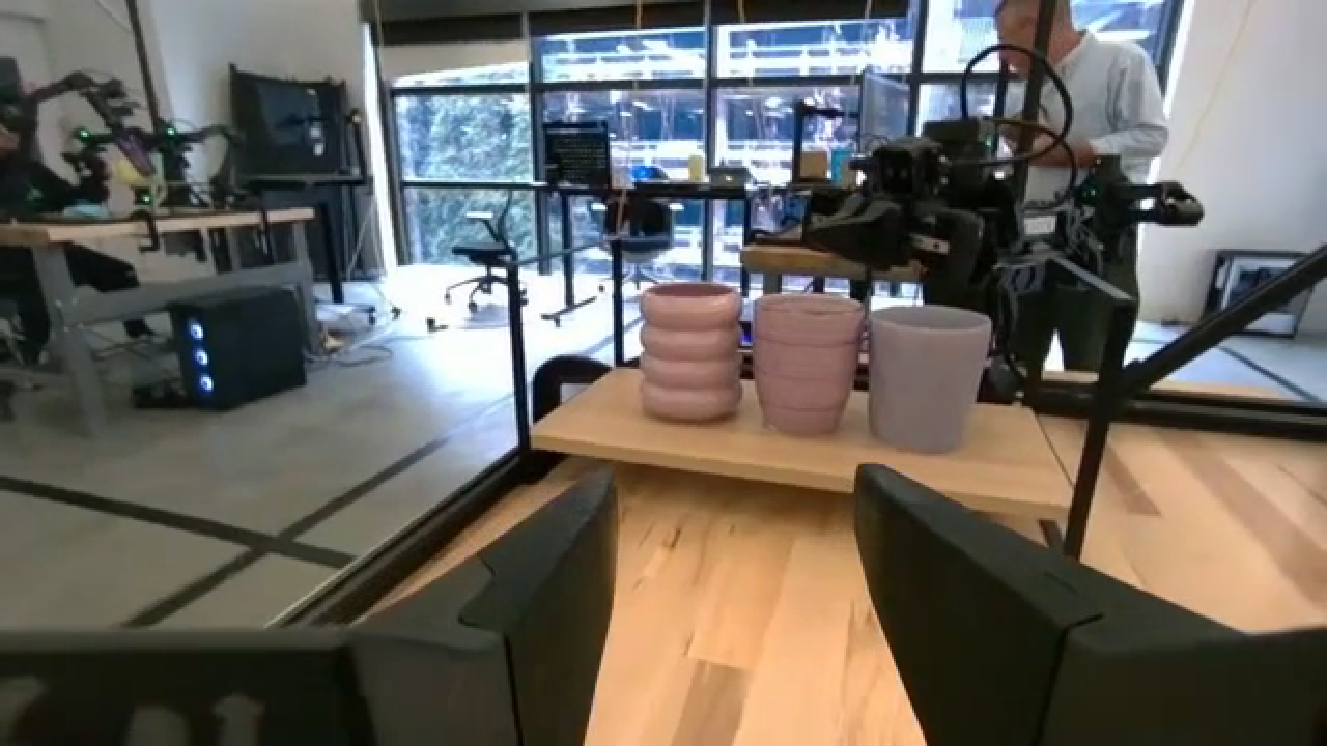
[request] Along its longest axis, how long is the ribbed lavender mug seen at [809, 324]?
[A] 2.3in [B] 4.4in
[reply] [B] 4.4in
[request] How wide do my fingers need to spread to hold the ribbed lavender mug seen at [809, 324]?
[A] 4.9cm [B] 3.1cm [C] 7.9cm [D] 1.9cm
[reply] [C] 7.9cm
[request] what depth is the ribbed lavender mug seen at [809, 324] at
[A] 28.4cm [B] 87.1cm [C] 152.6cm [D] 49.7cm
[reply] [D] 49.7cm
